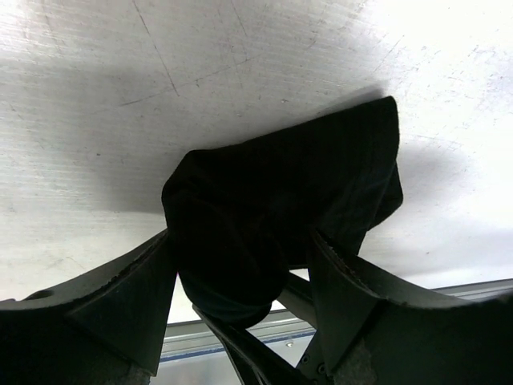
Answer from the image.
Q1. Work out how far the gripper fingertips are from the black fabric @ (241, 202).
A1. ~1.9 cm

